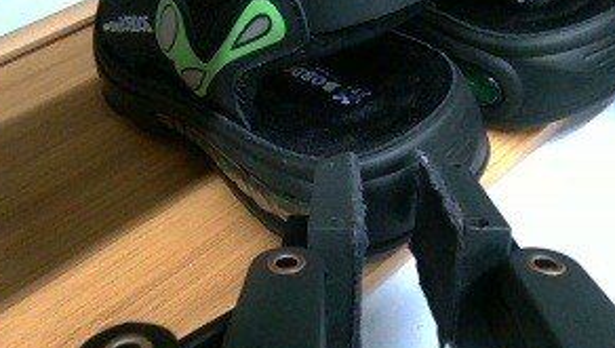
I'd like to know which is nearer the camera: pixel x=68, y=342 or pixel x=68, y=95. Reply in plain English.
I'd say pixel x=68, y=342.
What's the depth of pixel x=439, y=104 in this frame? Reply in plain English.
The camera is 10.1 centimetres from pixel x=439, y=104.
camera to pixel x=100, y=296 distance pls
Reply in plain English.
About 14.1 centimetres from the camera.
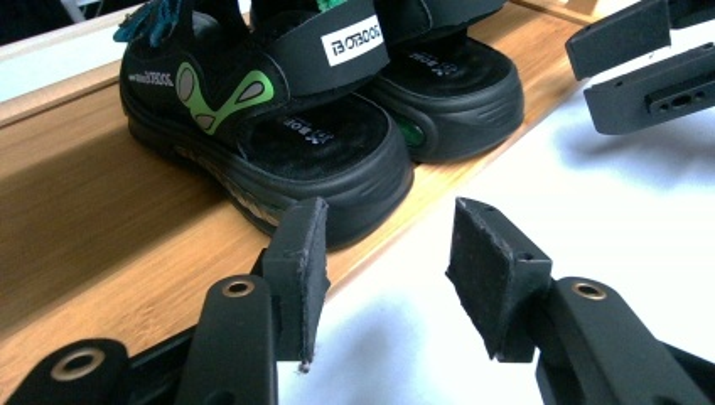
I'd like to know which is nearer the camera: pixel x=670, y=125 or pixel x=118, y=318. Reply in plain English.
I'd say pixel x=118, y=318.
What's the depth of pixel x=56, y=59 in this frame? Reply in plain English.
The camera is 26.9 centimetres from pixel x=56, y=59.
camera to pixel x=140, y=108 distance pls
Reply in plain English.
About 17.6 centimetres from the camera.
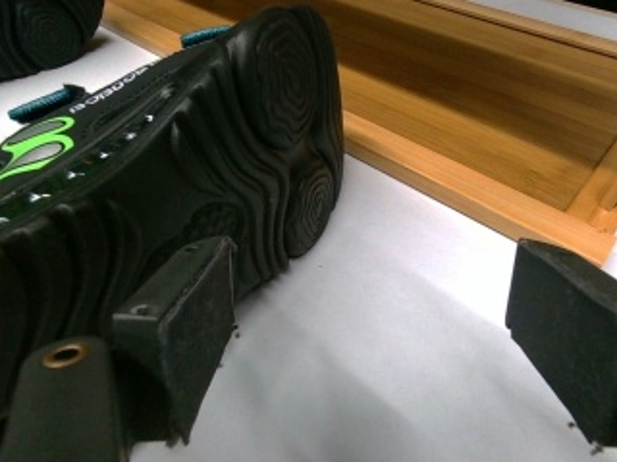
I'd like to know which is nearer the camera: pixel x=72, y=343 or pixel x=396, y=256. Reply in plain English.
I'd say pixel x=72, y=343.
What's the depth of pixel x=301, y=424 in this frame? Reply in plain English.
The camera is 12.8 centimetres from pixel x=301, y=424.
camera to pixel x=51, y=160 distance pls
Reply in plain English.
About 10.6 centimetres from the camera.
